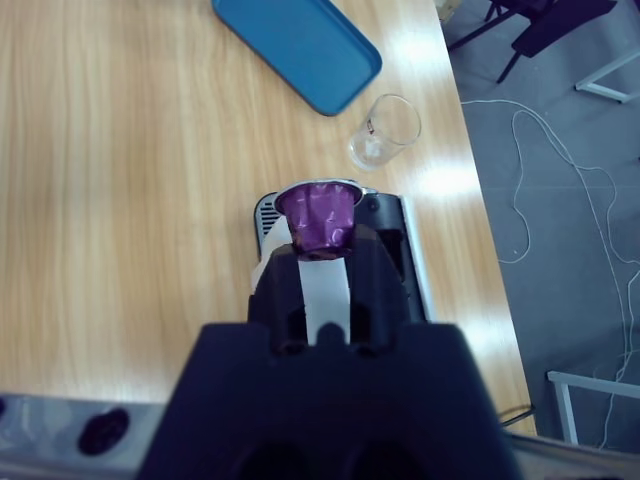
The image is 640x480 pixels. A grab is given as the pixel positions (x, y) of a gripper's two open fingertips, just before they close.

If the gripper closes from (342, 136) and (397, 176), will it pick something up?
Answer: No

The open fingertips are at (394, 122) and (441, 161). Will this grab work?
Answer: No

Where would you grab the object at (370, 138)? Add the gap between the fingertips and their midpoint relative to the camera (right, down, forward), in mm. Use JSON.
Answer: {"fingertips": [[362, 106], [407, 156]], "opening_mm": 90, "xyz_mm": [78, -167, 406]}

